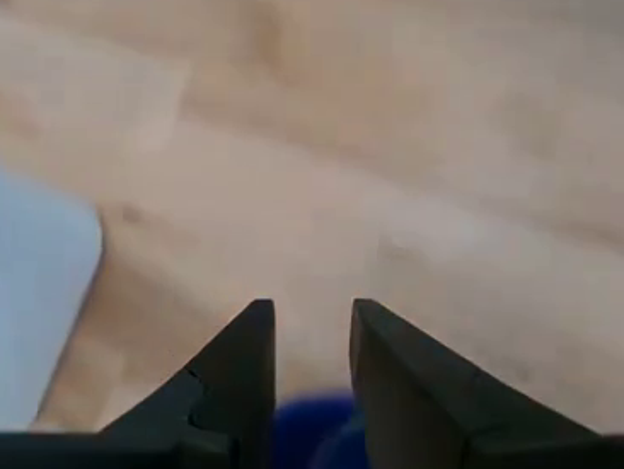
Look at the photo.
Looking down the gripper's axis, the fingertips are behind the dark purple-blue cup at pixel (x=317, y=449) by 5.8 cm.
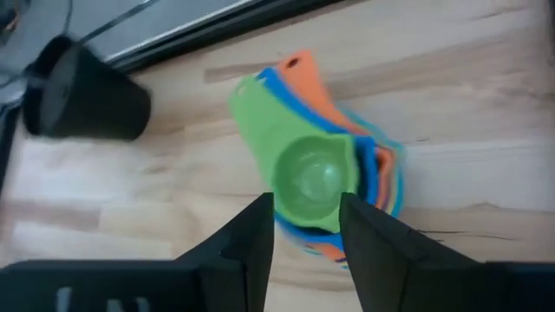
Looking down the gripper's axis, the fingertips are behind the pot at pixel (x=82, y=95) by 19.2 cm.
